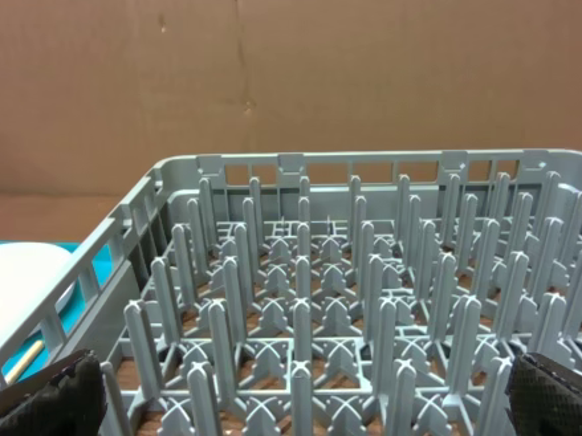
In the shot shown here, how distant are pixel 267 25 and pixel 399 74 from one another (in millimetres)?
178

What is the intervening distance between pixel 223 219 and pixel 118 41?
0.906 ft

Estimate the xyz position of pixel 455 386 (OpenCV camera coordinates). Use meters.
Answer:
(0.110, 0.112, 0.282)

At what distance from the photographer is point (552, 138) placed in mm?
555

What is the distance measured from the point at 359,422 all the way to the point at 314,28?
0.45m

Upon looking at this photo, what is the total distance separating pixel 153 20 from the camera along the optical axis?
54.9 centimetres

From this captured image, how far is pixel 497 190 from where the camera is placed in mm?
489

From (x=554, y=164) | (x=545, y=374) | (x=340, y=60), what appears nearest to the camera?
(x=545, y=374)

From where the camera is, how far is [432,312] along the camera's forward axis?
0.34m

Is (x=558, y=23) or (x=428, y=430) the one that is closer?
(x=428, y=430)

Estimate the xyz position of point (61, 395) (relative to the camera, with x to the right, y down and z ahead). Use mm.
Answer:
(-42, 33, 81)

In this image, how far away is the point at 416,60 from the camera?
53.2cm

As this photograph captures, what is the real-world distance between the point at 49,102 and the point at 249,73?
0.29 m

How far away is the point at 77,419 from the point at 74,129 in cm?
62.7

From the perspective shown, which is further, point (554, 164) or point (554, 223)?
point (554, 164)

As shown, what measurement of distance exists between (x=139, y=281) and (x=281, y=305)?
0.448 feet

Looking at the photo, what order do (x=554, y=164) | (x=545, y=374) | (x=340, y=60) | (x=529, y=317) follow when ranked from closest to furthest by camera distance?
(x=545, y=374) → (x=529, y=317) → (x=554, y=164) → (x=340, y=60)

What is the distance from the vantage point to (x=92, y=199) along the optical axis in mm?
659

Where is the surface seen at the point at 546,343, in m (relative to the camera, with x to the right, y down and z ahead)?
(0.186, 0.092, 0.304)

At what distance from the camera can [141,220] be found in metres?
0.41

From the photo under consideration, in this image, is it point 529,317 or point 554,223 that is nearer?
point 529,317

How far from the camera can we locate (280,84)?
0.56 metres

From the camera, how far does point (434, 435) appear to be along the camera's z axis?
0.26m
